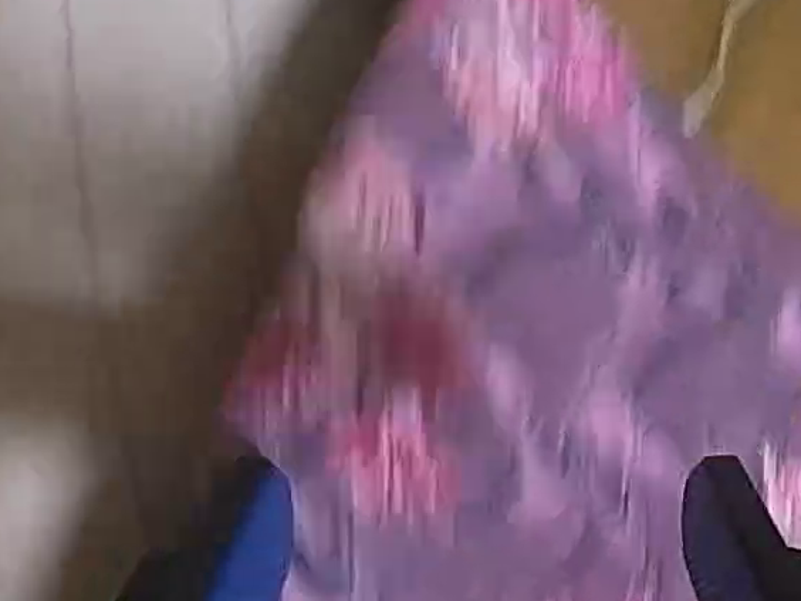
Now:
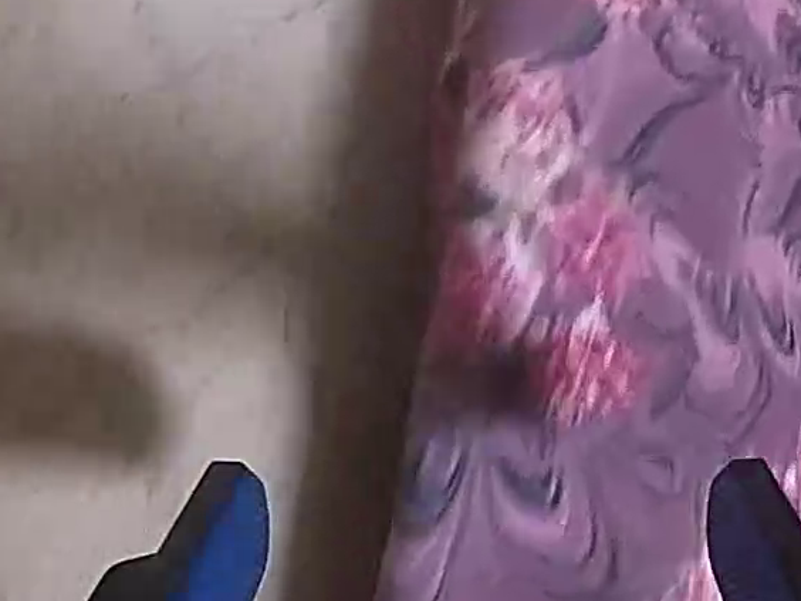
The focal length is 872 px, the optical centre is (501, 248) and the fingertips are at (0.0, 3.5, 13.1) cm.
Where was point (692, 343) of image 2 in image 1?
[515, 481]
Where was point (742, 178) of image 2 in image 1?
[596, 328]
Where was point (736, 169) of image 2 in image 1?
[591, 317]
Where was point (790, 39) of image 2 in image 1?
[669, 207]
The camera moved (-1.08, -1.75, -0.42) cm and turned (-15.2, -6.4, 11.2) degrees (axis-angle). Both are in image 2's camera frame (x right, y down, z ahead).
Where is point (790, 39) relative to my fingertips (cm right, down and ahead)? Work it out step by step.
In image 1: (669, 207)
Lens distortion: too large to triangulate
Estimated depth ≈ 18.8 cm
Right of the camera ≈ 6.6 cm
Down from the camera ≈ -4.8 cm
Offset = (right, down, depth) - fingertips = (6.6, -4.8, 18.8) - (0.0, 3.5, 13.1) = (6.6, -8.3, 5.7) cm
Would the fingertips close on that exact spot? no
